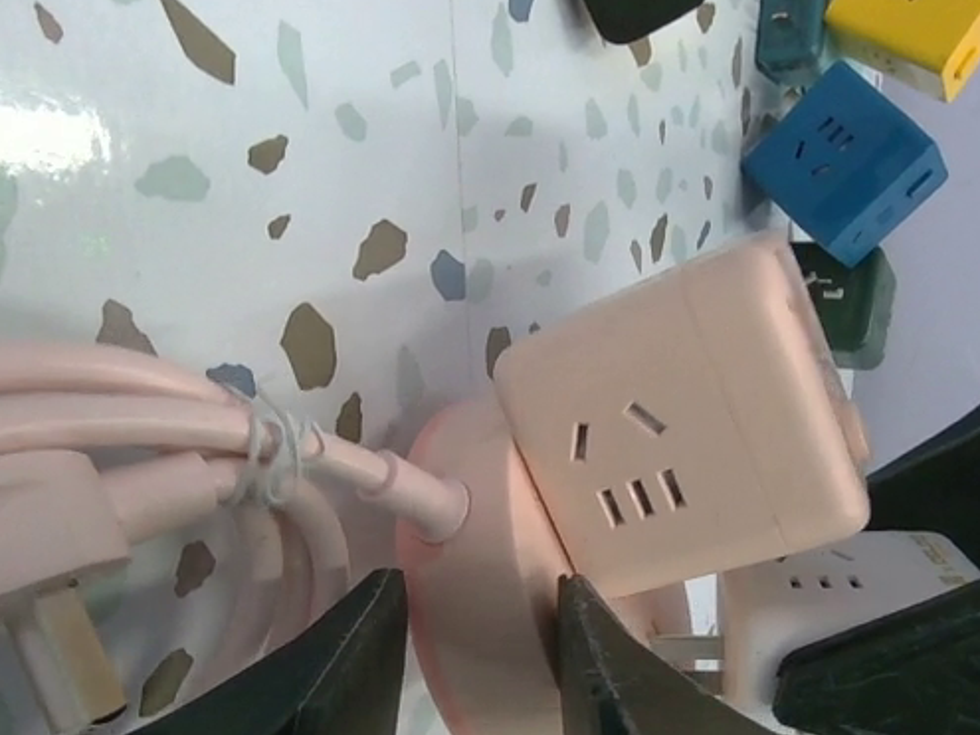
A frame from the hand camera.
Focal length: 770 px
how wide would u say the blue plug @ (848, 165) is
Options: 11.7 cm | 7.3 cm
7.3 cm
